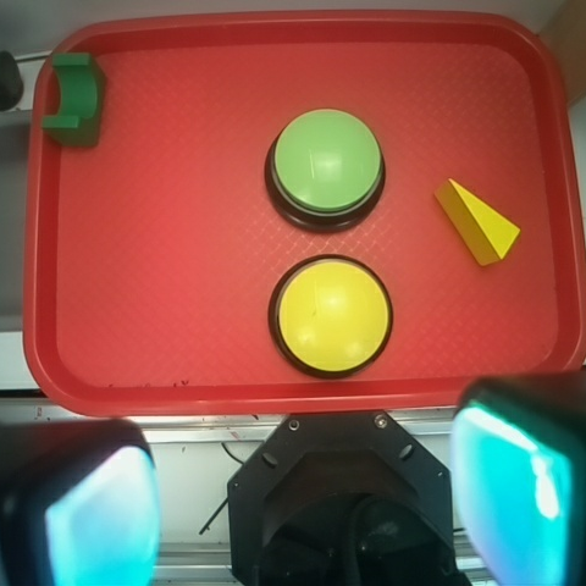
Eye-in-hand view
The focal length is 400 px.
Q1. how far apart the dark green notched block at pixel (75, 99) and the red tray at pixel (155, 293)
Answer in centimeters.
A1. I'd say 16.6 cm.

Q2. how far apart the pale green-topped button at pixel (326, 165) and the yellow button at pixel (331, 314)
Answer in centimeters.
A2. I'd say 10.5 cm.

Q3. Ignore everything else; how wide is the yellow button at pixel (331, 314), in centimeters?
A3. Roughly 7.5 cm.

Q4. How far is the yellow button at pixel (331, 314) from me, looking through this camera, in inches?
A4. I'd say 10.8 in.

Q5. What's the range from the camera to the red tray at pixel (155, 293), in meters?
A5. About 0.309 m from the camera.

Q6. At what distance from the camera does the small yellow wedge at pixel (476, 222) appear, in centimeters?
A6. It's about 28.8 cm away.

